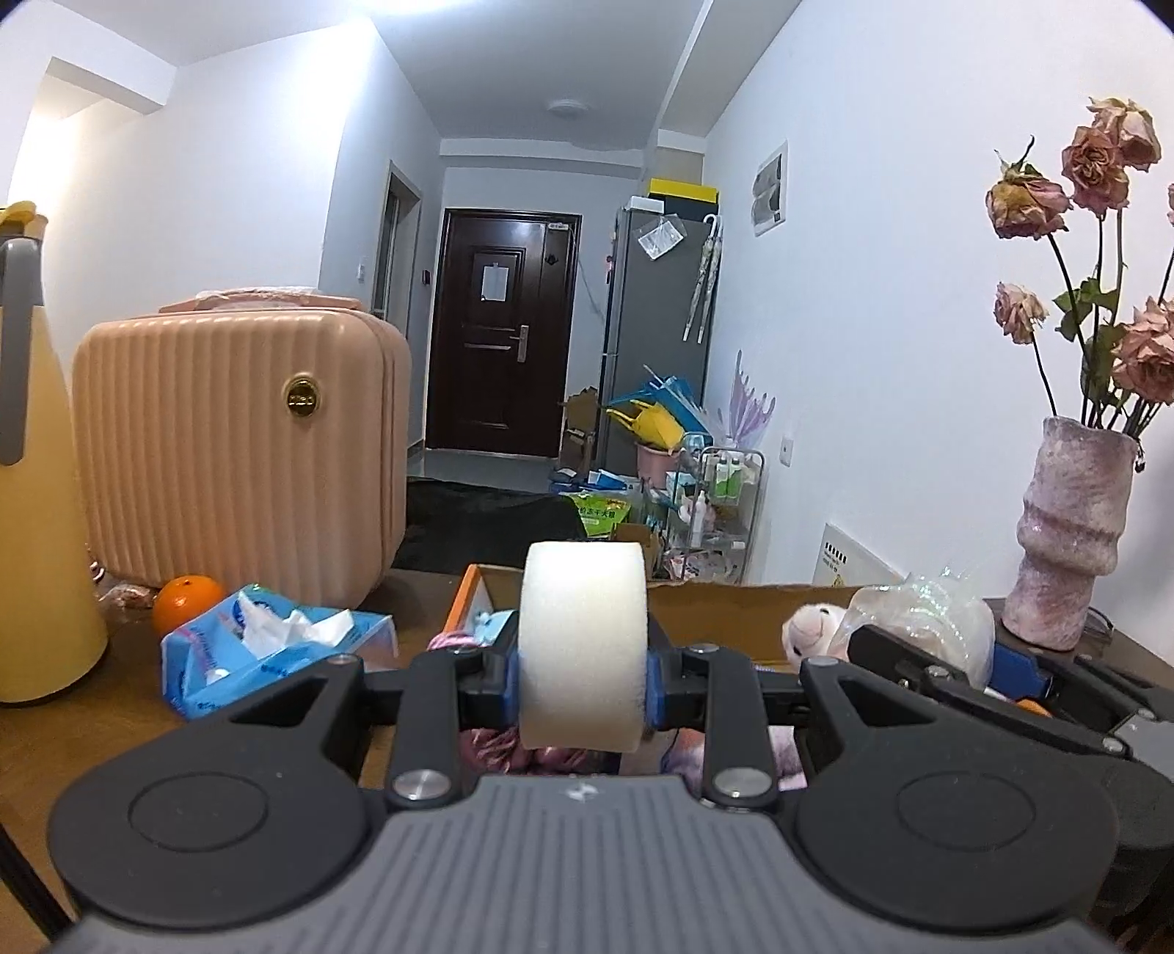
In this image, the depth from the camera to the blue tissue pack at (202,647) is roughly 10.1 inches.
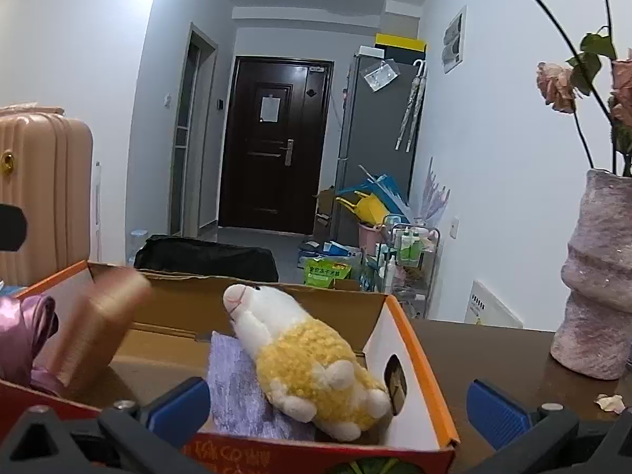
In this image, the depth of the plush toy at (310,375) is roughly 8.7 inches.
